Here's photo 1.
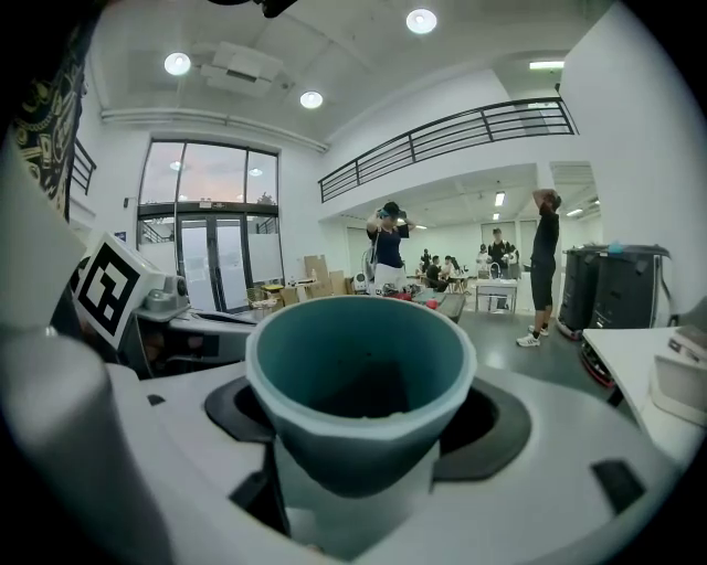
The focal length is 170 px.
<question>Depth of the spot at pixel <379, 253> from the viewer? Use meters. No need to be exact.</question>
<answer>1.6</answer>
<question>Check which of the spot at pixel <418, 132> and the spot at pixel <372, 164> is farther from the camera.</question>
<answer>spot at pixel <372, 164></answer>
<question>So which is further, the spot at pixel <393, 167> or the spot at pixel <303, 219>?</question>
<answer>spot at pixel <303, 219></answer>
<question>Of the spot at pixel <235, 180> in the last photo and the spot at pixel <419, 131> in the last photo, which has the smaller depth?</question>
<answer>spot at pixel <419, 131> in the last photo</answer>
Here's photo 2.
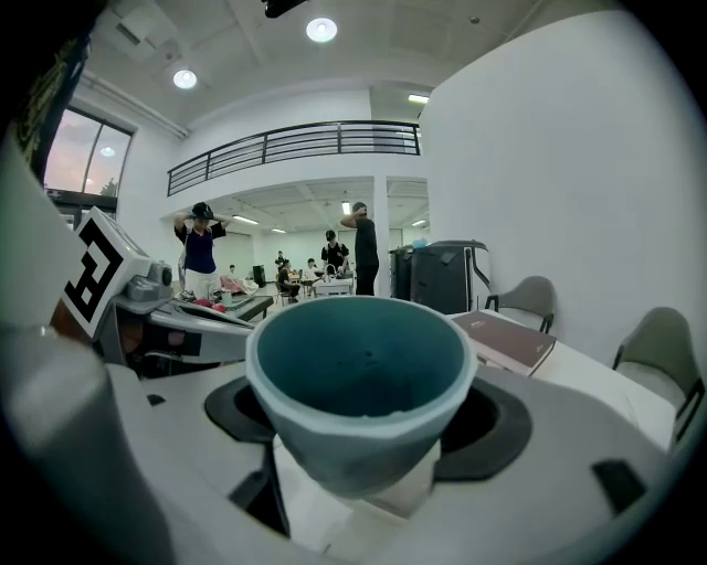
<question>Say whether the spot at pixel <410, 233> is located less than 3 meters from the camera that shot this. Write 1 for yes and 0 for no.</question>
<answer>0</answer>
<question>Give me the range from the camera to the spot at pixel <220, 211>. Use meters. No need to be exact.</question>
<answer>3.6</answer>
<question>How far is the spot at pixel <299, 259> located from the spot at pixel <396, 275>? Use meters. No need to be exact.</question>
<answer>4.5</answer>
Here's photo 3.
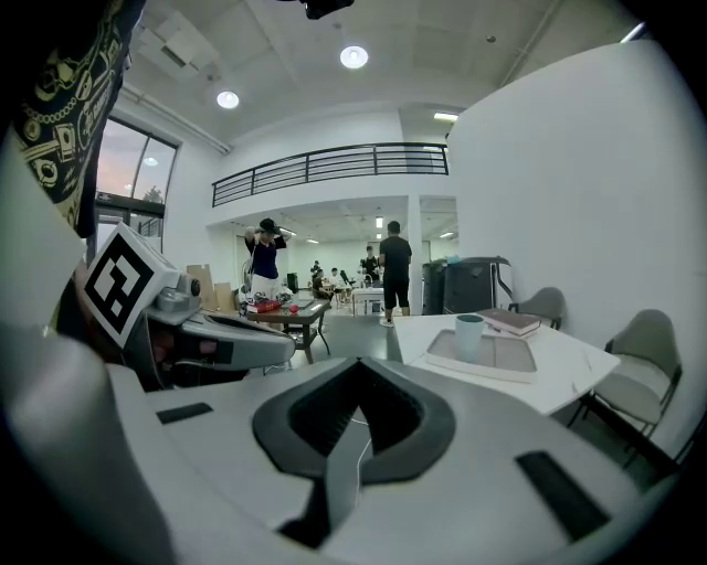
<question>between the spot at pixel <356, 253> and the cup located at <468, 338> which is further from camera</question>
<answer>spot at pixel <356, 253></answer>
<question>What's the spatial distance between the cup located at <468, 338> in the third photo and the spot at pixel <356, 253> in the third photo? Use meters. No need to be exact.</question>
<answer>5.7</answer>
